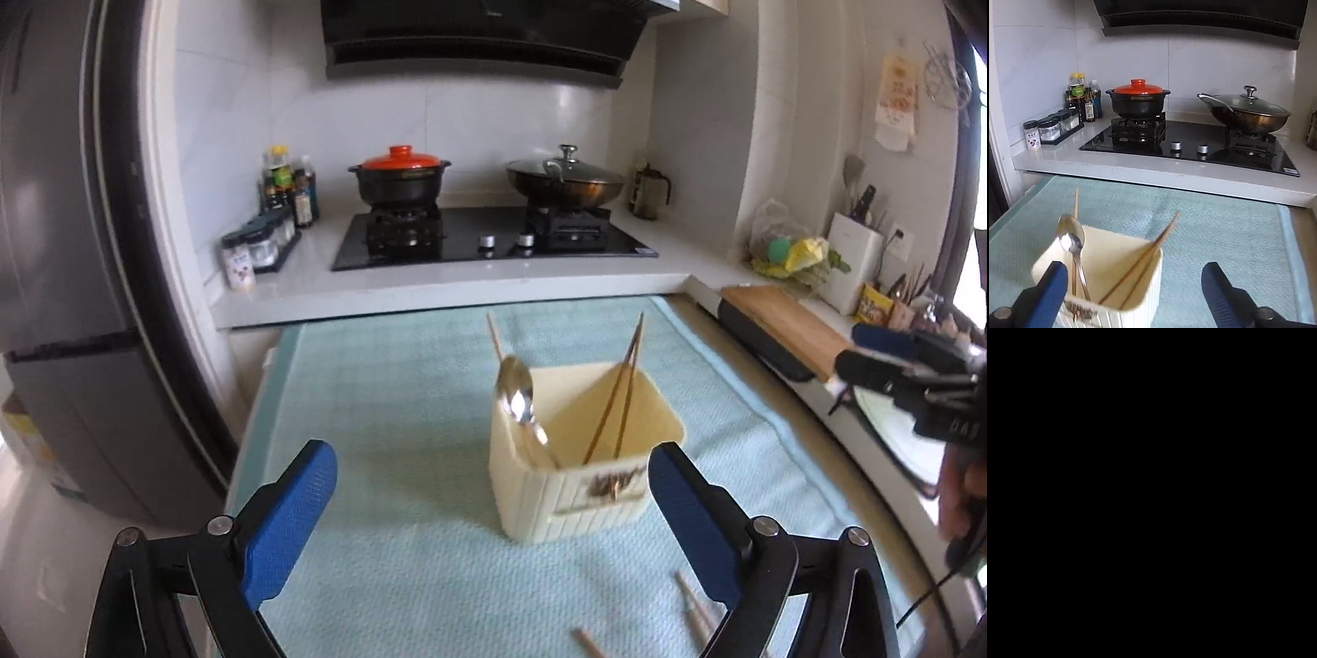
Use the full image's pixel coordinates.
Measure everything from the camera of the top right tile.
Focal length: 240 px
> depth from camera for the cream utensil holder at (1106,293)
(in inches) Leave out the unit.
14.5
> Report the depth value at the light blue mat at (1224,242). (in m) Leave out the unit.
0.515
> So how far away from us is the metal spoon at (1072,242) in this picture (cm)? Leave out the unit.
34.5
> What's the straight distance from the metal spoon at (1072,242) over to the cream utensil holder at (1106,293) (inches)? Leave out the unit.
4.5
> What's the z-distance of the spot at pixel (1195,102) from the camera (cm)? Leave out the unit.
116.6
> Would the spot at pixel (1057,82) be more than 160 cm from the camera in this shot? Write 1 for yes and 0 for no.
0
